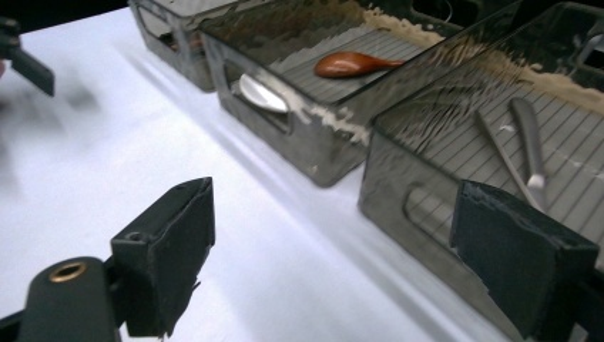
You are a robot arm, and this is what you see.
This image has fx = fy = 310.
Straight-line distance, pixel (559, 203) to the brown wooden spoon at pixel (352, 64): 0.21 metres.
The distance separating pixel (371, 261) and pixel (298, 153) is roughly 0.09 metres.
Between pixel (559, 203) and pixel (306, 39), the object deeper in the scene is pixel (306, 39).
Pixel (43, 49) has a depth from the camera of 0.40 metres.
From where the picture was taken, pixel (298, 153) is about 0.23 metres away.
